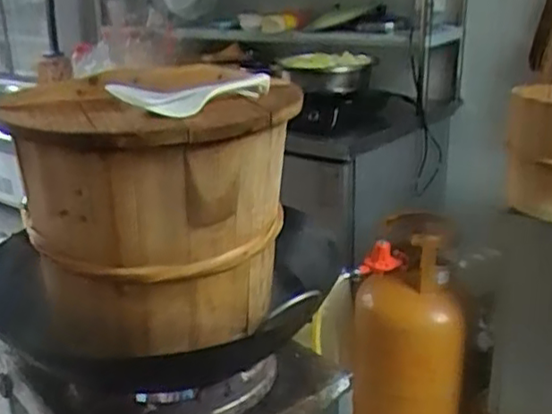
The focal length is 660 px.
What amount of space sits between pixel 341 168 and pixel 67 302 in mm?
1252

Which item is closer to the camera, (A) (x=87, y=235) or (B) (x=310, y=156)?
(A) (x=87, y=235)

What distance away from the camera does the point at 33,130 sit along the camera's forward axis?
0.792m

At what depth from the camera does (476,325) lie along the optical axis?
175.9cm

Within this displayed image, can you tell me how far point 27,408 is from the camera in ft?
3.628

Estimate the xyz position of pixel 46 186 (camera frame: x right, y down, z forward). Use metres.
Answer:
(-0.292, -0.026, 0.834)

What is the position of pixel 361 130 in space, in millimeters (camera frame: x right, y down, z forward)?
(274, -246, 2120)

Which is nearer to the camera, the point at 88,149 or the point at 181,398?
the point at 88,149

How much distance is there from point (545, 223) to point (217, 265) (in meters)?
0.814

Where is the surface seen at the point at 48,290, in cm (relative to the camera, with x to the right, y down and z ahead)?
(-32.7, 12.0, 94.0)

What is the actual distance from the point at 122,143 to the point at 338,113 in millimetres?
1490

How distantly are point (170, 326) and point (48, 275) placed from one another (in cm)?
19.2

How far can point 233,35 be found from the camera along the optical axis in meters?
2.858

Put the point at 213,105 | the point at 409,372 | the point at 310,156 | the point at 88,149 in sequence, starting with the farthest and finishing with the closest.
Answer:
the point at 310,156, the point at 409,372, the point at 213,105, the point at 88,149

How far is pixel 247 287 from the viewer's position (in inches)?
37.03

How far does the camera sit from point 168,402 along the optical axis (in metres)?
0.978

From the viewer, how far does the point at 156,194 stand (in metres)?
0.785

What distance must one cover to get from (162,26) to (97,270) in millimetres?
1996

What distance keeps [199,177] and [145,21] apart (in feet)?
6.836

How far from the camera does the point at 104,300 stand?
90.6cm

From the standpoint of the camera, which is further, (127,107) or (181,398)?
(181,398)

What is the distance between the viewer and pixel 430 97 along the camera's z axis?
270.4 cm

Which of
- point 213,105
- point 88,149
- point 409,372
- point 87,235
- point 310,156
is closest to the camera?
point 88,149
